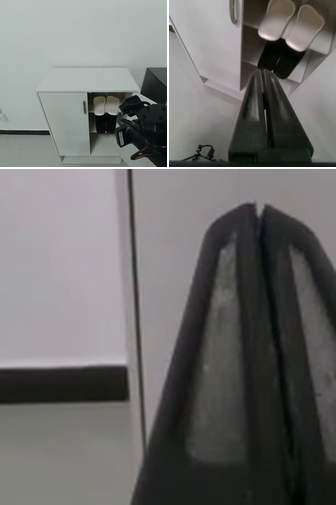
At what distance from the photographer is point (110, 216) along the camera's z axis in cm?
92.5

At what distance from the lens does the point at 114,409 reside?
3.723ft

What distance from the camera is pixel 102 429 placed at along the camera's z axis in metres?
1.126

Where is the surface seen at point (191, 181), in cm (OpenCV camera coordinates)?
(1.8, -11.5, 55.9)

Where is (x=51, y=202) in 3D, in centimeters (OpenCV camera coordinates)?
(-13.7, -16.2, 91.5)

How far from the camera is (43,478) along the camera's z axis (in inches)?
42.52

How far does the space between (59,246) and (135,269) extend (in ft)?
1.234

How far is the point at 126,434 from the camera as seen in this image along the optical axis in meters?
1.121

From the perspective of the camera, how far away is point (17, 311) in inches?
41.07

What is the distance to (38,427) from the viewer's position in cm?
113.0

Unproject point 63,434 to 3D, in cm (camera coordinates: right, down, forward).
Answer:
(-14.7, 13.7, 112.4)

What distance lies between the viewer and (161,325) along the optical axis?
2.166ft

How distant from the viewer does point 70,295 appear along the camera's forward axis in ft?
3.363
